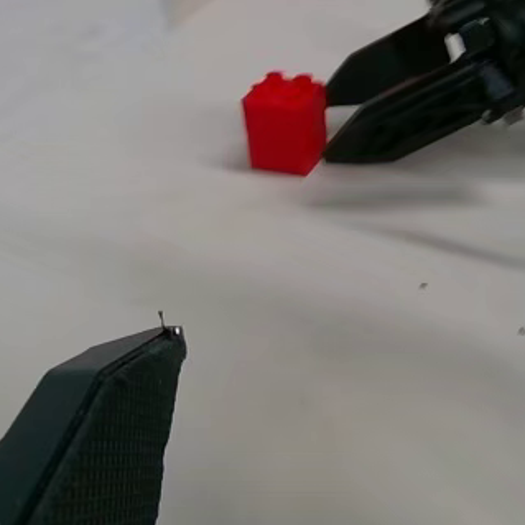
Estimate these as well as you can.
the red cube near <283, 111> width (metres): 0.04
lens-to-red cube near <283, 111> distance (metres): 0.30
